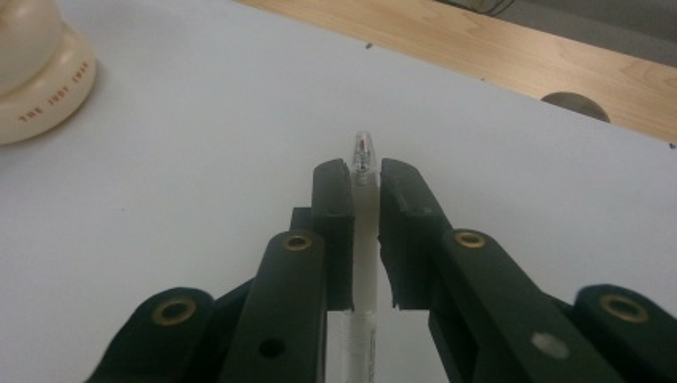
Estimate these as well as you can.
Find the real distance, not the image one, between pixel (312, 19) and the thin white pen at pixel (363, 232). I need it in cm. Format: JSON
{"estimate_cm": 26.3}
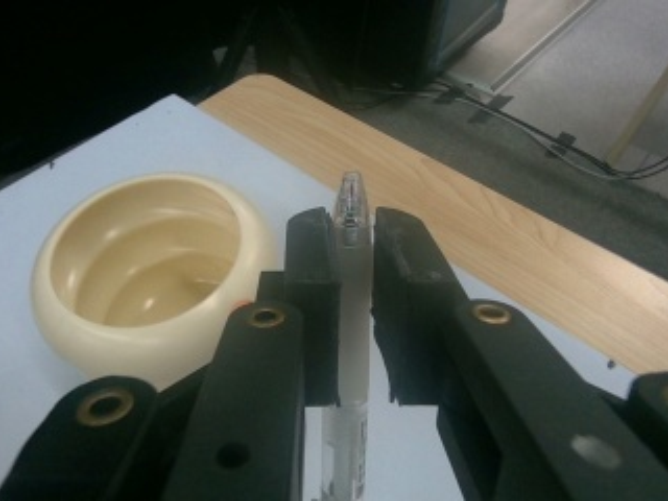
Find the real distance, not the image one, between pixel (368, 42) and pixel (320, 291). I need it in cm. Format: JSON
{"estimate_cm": 154.0}
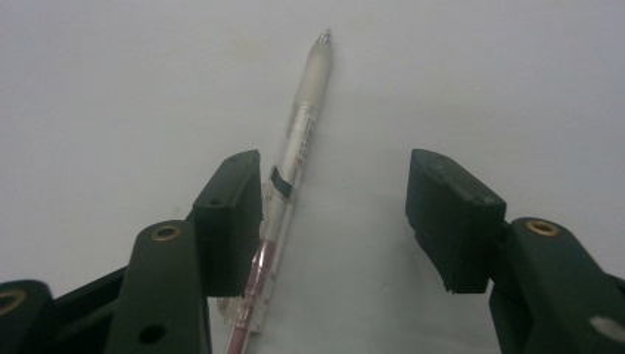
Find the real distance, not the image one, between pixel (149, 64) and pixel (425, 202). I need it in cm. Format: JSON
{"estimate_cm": 16.6}
